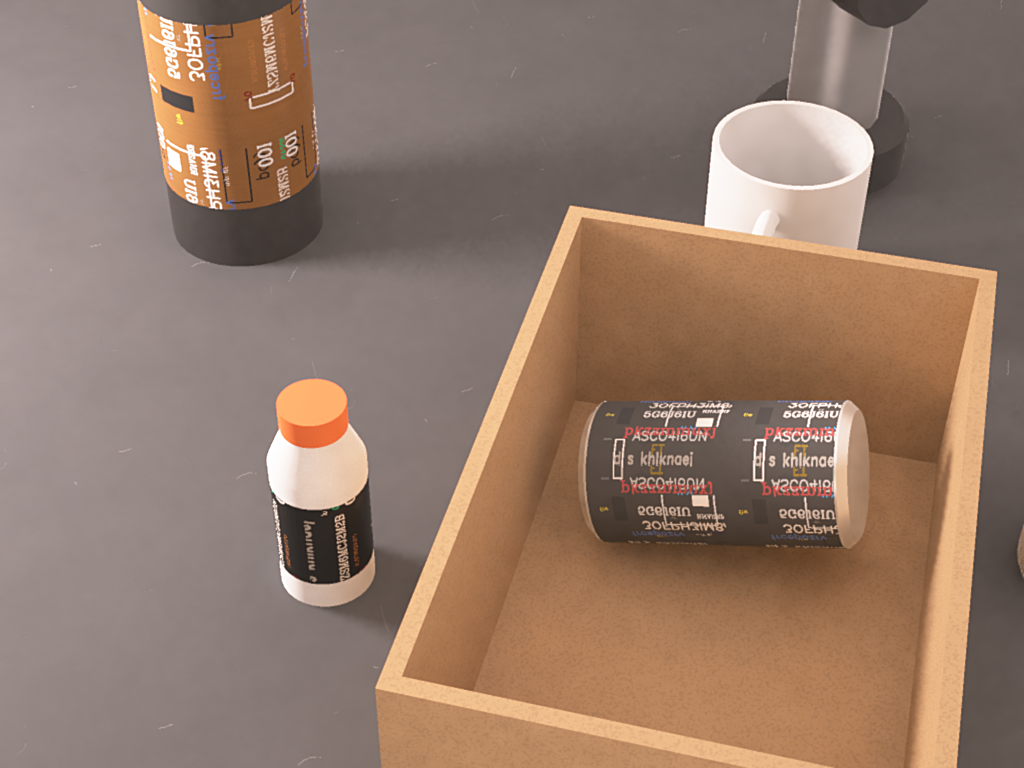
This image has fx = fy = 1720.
* **camera range to the bottle at x=320, y=496 (metres):** 0.745
* **farther one between the can at x=726, y=473 and point x=953, y=737:** can at x=726, y=473
* **point x=609, y=580 z-depth (metres):** 0.801
* **point x=323, y=52 z-depth (metres):** 1.160
* **point x=255, y=453 camera distance (metres):** 0.868
